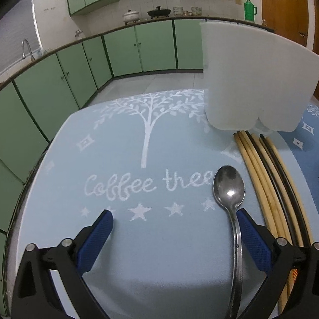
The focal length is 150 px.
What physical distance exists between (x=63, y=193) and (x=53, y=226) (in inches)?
1.55

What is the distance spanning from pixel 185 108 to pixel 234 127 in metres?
0.075

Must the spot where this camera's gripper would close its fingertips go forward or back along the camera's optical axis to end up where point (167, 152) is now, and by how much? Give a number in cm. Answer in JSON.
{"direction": "forward", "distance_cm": 2.6}

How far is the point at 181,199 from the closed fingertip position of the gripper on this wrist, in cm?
1.3

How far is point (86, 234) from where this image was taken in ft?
0.248

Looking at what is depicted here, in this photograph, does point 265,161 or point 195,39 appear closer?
point 265,161

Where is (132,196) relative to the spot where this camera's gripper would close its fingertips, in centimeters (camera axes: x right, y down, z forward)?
(-3.6, -0.9, 0.0)

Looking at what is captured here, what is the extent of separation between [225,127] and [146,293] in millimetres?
181

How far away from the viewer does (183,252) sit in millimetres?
92

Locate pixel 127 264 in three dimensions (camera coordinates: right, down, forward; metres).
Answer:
(-0.026, 0.078, 0.091)

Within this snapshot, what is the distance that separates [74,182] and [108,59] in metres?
2.153

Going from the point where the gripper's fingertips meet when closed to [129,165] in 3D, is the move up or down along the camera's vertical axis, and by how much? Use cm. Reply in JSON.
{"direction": "up", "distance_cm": 3.5}

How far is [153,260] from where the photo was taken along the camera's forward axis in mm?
92

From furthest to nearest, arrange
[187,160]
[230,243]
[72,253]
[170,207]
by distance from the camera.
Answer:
[187,160] > [170,207] > [230,243] > [72,253]

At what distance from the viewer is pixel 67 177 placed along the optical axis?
0.156 metres

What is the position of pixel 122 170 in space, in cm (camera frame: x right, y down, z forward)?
(-3.7, 1.1, 14.9)

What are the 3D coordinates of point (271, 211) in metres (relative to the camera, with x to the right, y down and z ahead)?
(0.092, 0.043, 0.093)

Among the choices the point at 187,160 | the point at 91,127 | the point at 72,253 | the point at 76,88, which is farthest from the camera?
the point at 76,88

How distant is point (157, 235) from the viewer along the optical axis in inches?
4.07

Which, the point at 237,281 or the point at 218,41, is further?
the point at 218,41

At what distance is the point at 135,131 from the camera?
0.603 ft

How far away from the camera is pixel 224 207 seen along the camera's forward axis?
0.104m

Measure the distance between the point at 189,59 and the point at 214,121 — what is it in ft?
5.977

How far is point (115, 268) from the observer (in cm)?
9.0

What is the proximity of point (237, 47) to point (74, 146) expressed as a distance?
0.222 meters

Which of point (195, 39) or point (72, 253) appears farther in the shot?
point (195, 39)

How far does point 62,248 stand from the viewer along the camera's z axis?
0.190 ft
